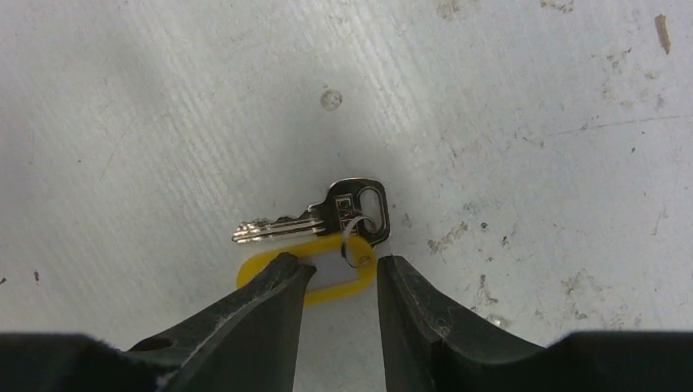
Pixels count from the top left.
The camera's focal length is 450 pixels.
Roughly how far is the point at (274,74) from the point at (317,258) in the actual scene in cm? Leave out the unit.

6.3

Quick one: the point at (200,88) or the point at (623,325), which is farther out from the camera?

point at (623,325)

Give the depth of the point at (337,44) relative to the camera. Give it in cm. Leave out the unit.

14.0

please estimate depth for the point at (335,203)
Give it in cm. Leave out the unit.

15.0

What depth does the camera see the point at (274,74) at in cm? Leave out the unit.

14.1

